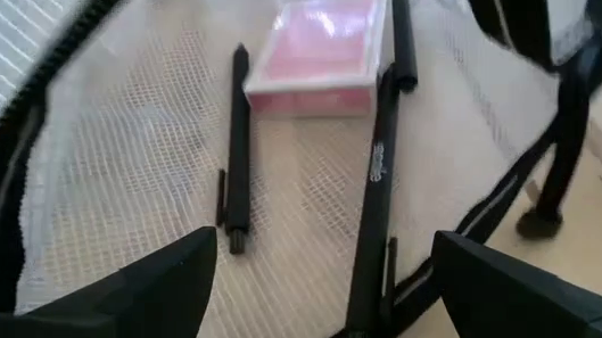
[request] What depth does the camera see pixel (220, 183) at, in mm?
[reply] 177 millimeters.
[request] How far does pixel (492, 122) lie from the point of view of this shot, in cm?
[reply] 17.4 centimeters.
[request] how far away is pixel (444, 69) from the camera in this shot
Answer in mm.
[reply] 205 millimeters.
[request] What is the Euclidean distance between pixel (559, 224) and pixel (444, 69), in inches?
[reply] 4.1 inches.
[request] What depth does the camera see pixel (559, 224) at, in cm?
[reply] 13.6 centimeters.
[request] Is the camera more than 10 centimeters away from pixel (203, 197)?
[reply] Yes.
